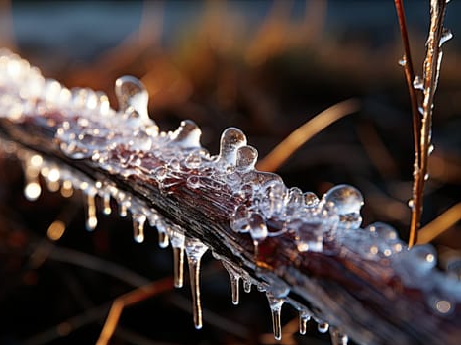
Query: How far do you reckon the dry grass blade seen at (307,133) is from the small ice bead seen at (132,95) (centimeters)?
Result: 6.7
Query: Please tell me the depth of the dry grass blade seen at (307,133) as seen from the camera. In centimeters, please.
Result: 19.6
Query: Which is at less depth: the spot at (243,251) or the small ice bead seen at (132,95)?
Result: spot at (243,251)
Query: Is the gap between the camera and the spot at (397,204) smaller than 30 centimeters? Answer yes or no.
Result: Yes
